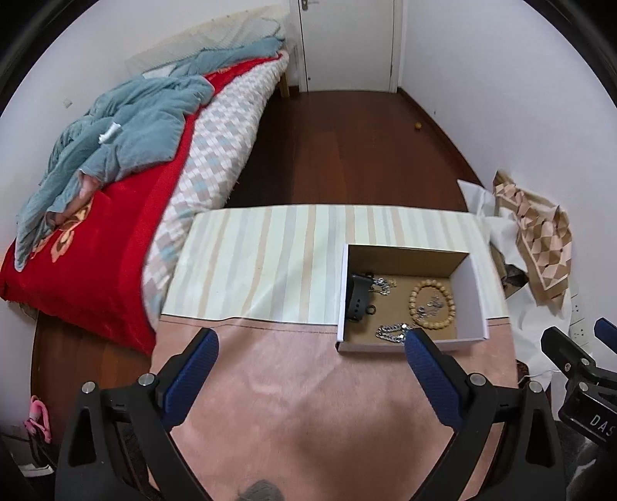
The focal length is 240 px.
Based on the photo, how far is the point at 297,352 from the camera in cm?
29.2

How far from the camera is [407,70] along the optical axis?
143.1 cm

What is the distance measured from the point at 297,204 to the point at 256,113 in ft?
1.450

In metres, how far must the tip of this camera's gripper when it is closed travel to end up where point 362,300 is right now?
0.149

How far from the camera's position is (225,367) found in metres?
0.281

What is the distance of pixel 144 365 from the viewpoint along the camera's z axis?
0.692 m

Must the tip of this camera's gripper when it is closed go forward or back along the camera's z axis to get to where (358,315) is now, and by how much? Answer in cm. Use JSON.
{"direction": "forward", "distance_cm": 13.1}

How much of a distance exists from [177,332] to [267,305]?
0.502ft

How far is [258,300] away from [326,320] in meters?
0.098

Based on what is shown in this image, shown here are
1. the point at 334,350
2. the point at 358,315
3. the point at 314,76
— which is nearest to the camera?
the point at 358,315

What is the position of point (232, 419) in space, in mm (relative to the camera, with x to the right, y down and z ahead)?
(-102, 206, 247)

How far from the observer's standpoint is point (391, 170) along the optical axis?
1.125m

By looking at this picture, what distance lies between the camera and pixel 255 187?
1.113 metres

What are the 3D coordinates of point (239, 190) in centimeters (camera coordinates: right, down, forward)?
(-35.2, -35.7, 110.8)

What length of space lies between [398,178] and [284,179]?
58.1 cm

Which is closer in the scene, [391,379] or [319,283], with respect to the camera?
[391,379]

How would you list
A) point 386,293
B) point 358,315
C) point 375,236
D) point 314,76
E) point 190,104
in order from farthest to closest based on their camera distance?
point 314,76 > point 190,104 > point 375,236 > point 386,293 > point 358,315

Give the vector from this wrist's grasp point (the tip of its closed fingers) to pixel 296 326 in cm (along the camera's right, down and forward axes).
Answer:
(-1.8, 5.3, 17.9)

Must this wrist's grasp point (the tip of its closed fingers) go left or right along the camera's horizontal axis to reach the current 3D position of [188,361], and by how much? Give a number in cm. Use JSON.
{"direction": "left", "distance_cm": 5.0}

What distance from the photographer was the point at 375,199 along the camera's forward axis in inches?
40.28

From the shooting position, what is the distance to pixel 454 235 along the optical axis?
368 millimetres

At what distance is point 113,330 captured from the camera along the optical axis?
0.391m

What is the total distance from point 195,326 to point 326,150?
1.212 meters

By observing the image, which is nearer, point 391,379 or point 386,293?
point 391,379

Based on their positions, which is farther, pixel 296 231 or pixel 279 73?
pixel 279 73

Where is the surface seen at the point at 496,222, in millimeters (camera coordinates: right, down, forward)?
(649, -135, 626)

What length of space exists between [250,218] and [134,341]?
383 millimetres
